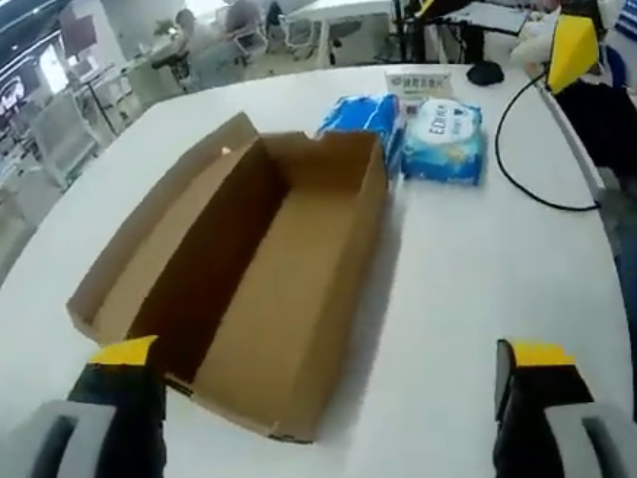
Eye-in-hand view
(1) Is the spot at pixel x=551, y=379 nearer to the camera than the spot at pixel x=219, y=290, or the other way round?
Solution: the spot at pixel x=551, y=379
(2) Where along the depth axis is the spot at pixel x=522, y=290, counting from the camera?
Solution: 24.8 centimeters
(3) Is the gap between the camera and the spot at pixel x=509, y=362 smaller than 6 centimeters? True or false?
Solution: false
